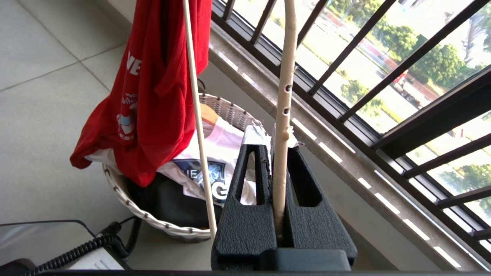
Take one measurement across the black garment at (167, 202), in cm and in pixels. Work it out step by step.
True size ≈ 8.1 cm
Endpoints: (158, 219), (179, 184)
Size in the image = √((179 − 158)² + (219 − 184)²) = 41 px
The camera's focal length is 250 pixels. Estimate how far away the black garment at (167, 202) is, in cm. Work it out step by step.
Depth = focal length × true size ÷ size in the image = 250 × 8.1 ÷ 41 = 49.4 cm
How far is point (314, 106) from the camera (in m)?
0.806
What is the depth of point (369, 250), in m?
0.926
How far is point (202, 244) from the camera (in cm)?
79.2
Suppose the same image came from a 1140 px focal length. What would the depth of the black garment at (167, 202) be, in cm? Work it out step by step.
Depth = focal length × true size ÷ size in the image = 1140 × 8.1 ÷ 41 = 225.2 cm
